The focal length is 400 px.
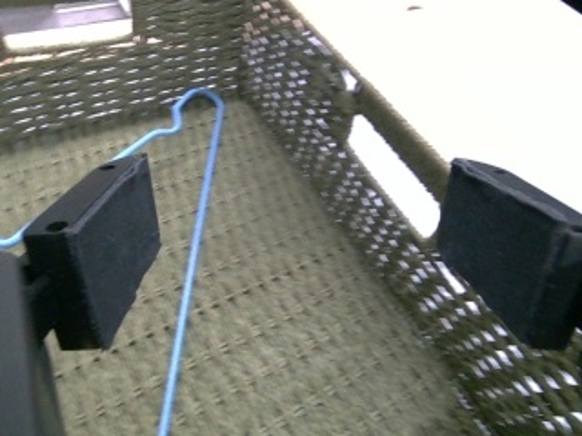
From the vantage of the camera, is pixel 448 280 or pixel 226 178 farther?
pixel 226 178

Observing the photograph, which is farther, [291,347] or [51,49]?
[51,49]

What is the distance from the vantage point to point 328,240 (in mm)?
288

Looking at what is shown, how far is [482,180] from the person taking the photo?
0.093m

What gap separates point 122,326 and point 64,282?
170 millimetres

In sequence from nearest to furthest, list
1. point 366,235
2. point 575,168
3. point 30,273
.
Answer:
point 30,273, point 366,235, point 575,168

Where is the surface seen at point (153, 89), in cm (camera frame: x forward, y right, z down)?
(31.7, -11.3, -10.5)

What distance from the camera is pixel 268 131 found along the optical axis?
13.44 inches

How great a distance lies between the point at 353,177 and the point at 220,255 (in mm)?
102

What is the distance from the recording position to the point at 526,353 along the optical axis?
191mm

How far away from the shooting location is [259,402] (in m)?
0.216

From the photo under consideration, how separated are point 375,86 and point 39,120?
0.798 ft

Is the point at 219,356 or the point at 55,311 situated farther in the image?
the point at 219,356

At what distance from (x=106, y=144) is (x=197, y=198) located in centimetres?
8.7

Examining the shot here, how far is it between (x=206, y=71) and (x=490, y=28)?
0.434 m

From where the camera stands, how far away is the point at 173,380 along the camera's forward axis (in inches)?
8.34

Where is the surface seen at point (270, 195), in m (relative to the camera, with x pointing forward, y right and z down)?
(0.301, -0.016, -0.017)

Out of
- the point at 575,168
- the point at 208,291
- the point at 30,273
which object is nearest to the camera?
the point at 30,273

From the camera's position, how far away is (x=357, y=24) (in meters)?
0.493

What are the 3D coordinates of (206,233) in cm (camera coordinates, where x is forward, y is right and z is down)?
(27.1, -5.9, 1.1)

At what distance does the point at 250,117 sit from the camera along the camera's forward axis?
1.142 feet

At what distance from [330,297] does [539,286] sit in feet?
0.617

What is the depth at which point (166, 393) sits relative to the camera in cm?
20.8
